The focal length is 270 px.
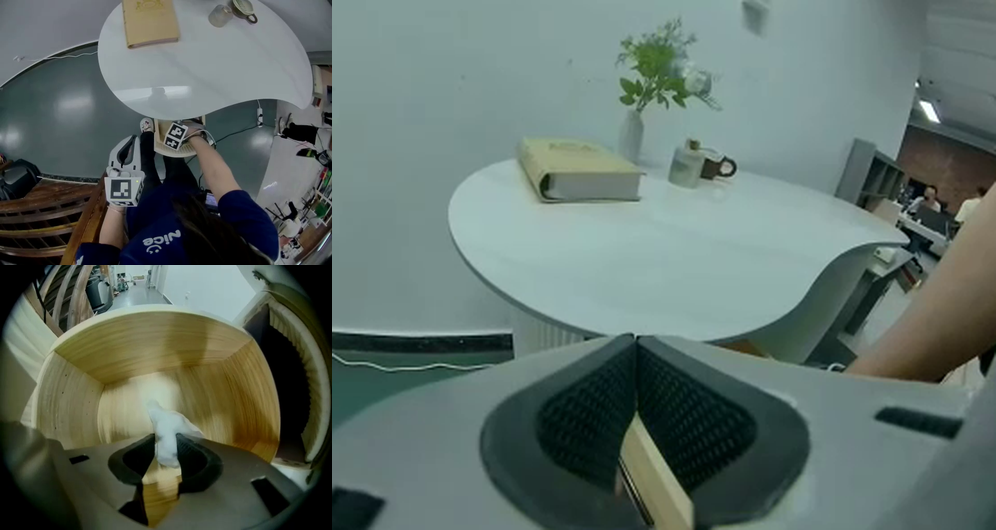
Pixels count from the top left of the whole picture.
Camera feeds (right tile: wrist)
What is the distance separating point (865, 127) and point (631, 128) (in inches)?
60.31

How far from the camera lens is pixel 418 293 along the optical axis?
63.4cm

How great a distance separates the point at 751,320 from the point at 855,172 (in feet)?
5.102

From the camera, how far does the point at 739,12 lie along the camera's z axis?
1.943 ft

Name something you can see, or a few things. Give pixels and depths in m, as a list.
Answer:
- small plant (657, 84): 0.465 m

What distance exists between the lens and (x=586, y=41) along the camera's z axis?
476mm

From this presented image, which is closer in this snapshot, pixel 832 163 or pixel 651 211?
pixel 651 211

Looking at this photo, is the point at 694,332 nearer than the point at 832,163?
Yes

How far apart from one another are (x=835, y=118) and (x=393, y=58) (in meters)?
1.643

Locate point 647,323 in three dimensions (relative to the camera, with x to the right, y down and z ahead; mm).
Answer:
(-12, 45, 206)

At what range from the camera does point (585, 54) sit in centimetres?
49.2

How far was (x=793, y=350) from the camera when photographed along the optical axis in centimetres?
96.5

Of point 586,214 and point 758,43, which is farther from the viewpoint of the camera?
point 758,43

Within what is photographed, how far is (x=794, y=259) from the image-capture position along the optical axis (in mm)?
369

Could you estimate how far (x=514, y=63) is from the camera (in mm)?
430

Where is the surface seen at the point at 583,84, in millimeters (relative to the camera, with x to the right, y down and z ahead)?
(-188, -431, 534)

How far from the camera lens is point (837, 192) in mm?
1419

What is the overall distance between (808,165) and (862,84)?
0.587m
